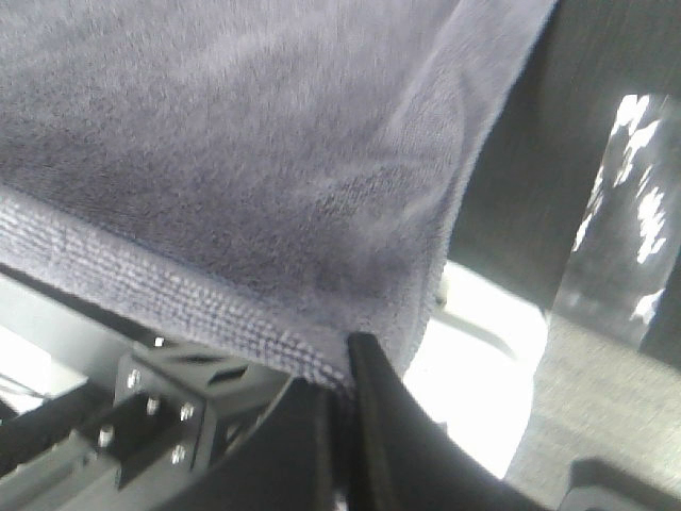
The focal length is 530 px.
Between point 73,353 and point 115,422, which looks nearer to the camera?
point 115,422

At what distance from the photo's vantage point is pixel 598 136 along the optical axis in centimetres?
26.2

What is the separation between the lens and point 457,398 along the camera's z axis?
1.718 feet

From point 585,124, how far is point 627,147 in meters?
0.02

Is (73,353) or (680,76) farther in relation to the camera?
(73,353)

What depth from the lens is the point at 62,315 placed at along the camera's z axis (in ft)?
1.46

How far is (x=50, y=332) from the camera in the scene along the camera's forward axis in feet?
1.49

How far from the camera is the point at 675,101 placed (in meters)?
0.25

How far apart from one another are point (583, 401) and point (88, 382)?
84.7cm

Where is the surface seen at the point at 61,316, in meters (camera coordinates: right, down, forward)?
(-0.231, 0.066, 0.444)

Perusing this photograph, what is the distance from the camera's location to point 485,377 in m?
0.52

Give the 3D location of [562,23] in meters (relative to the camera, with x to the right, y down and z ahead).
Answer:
(0.106, -0.102, 0.258)

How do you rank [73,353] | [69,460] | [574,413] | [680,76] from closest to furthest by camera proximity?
[680,76]
[69,460]
[73,353]
[574,413]

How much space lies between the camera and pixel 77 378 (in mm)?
466

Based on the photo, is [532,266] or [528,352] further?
[528,352]

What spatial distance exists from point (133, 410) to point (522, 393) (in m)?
0.35

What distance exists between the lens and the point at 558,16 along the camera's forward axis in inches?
10.18

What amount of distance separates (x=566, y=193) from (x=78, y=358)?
398 mm

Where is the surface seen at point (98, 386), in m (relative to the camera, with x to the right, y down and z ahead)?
(-0.200, 0.124, 0.443)

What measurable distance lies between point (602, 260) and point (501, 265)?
0.05 meters

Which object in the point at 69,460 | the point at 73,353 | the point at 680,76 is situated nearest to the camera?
the point at 680,76

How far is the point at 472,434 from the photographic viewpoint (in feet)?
1.73

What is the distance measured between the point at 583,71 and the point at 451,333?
1.038 feet
